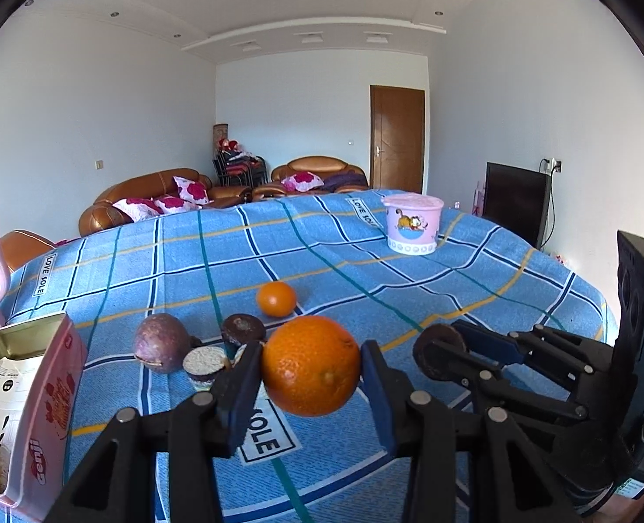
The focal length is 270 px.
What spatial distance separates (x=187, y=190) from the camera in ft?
8.91

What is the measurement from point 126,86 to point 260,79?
230.9cm

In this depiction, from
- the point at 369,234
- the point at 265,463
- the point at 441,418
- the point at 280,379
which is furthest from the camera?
the point at 369,234

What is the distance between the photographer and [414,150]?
392.4 cm

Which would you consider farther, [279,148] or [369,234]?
[279,148]

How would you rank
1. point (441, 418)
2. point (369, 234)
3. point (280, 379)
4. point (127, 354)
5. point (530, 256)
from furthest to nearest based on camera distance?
point (369, 234)
point (530, 256)
point (127, 354)
point (280, 379)
point (441, 418)

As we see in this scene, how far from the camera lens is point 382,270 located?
355 millimetres

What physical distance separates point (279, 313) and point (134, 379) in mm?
149

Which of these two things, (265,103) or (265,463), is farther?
(265,103)

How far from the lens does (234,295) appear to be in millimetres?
291

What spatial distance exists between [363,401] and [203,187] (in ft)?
10.96

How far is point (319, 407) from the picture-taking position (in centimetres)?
9.5

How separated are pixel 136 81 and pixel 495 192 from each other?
12.451ft

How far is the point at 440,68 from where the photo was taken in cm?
292.8

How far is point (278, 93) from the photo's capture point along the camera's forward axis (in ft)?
12.15

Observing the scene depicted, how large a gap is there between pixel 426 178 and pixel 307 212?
4.21 meters

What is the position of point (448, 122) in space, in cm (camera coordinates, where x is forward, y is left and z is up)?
(309.1, -178.5, 198.3)

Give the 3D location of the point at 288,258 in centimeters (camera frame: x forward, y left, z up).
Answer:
(38.5, 4.9, 0.5)

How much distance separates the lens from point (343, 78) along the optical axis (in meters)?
3.55

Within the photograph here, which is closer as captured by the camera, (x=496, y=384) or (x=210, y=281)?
(x=496, y=384)

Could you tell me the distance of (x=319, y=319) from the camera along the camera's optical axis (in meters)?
0.12

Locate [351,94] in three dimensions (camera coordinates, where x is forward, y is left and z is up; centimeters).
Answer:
(365.2, -48.6, 266.9)

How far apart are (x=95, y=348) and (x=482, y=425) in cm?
30.8
